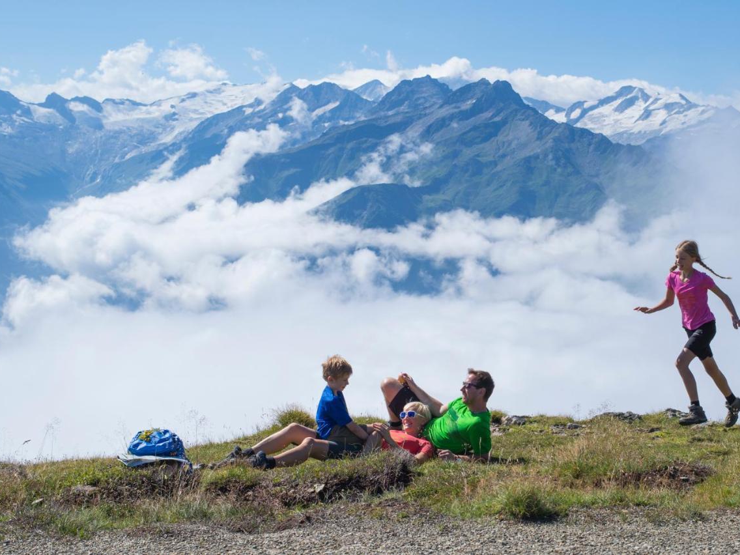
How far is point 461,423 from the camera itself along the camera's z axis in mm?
10822

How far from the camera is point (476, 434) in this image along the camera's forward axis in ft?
34.8

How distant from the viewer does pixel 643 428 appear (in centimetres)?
1409

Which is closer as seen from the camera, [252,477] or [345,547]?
[345,547]

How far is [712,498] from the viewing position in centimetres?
822

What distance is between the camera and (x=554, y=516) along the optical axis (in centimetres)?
772

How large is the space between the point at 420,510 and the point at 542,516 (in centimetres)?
136

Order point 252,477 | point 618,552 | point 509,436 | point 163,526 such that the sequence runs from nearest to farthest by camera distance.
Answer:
point 618,552 < point 163,526 < point 252,477 < point 509,436

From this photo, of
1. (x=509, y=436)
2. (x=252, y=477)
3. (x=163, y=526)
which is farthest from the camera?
(x=509, y=436)

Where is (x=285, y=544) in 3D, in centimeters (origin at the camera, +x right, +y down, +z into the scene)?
(-85, 268, 717)

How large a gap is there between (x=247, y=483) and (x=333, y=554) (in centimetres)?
269

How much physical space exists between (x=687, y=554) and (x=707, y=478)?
2911mm

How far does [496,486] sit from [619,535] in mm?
1597

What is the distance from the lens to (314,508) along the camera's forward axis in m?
8.47

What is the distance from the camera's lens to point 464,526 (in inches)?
295

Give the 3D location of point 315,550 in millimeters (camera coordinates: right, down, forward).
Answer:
(-530, 2667, 6974)

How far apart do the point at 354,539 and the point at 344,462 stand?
7.92ft

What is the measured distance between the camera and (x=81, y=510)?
8.46m

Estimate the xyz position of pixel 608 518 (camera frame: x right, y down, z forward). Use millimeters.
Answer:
(2543, 2580, 7607)

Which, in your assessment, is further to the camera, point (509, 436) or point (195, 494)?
point (509, 436)

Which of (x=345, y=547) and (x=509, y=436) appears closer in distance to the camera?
(x=345, y=547)

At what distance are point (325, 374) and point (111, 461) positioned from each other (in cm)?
485

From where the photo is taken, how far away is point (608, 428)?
13.7 metres
